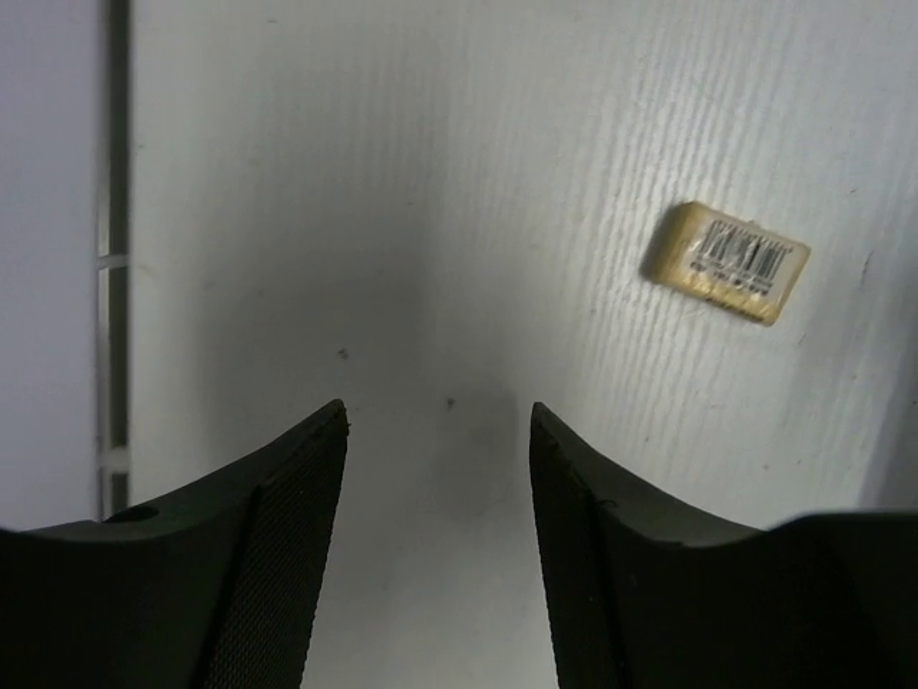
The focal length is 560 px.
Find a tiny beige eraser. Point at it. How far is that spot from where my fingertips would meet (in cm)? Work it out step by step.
Where the fingertips would meet: pixel (435, 415), depth ≈ 14.9 cm
Tiny beige eraser: pixel (715, 257), depth ≈ 14.1 cm
Forward = object depth - fingertip depth = 14.1 - 14.9 = -0.8 cm
Right of the fingertips ≈ 7.1 cm
Down from the fingertips ≈ -4.1 cm
Distance = sqrt(forward^2 + right^2 + down^2) = sqrt((-0.8)^2 + 7.1^2 + (-4.1)^2) = 8.2 cm
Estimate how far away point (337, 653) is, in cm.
19.0
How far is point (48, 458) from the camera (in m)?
0.181
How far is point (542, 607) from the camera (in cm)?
18.0
